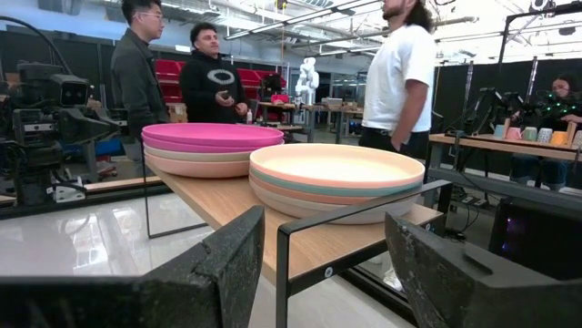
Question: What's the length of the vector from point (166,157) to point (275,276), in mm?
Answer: 220 mm

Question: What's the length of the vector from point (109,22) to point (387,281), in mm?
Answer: 4829 mm

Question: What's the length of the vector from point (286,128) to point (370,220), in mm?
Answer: 3410 mm

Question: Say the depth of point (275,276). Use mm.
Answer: 193 mm

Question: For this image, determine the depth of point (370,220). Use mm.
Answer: 265 mm

